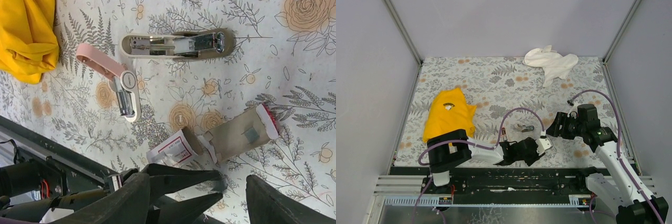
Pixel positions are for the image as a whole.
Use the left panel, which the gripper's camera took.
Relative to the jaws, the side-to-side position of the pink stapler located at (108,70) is 10.9cm left.
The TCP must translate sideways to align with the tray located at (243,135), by 4.6cm right.
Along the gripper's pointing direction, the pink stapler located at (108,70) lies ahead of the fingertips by 18.4cm.
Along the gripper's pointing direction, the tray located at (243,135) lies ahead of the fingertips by 10.0cm.
